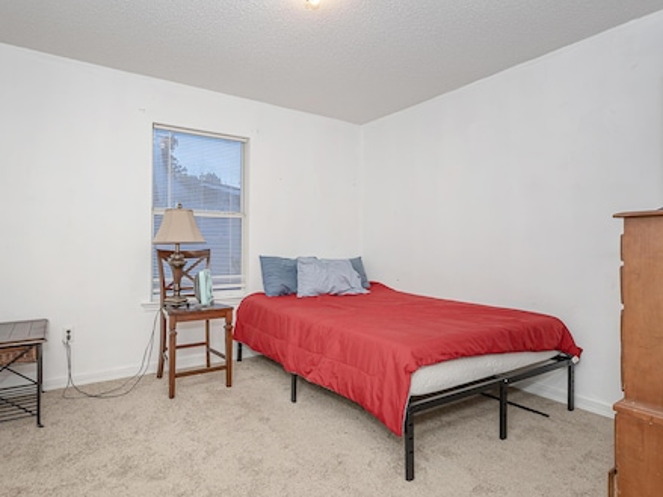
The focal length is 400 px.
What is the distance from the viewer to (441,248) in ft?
12.7

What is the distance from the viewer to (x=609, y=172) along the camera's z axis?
287cm

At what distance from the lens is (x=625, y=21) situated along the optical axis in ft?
9.23

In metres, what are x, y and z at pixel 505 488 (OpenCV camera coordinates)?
(0.78, 1.10, 1.87)

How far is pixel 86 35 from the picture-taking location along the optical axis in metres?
2.63

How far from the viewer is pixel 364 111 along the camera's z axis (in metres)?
4.30

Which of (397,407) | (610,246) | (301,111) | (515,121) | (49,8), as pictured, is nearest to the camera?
(397,407)

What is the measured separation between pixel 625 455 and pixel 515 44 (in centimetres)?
264

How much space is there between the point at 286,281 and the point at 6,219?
7.22 feet

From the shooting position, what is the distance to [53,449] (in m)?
1.95

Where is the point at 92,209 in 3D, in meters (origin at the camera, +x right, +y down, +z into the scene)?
(-1.88, -0.30, 3.02)

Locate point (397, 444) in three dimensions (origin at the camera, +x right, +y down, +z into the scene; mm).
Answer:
(354, 1079, 2202)

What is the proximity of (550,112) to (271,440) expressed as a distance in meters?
2.97

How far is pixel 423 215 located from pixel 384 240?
0.56 metres

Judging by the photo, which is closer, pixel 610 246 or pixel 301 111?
pixel 610 246

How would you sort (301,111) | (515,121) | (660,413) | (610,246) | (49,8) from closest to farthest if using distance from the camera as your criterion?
(660,413) < (49,8) < (610,246) < (515,121) < (301,111)

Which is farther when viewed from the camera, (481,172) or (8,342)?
(481,172)

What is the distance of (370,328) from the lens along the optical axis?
240 cm

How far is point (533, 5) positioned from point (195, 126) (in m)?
2.58

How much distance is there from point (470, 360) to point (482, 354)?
0.29 feet

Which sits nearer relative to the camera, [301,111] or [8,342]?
[8,342]

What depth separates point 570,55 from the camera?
3.08 metres

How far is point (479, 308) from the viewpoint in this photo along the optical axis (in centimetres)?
310
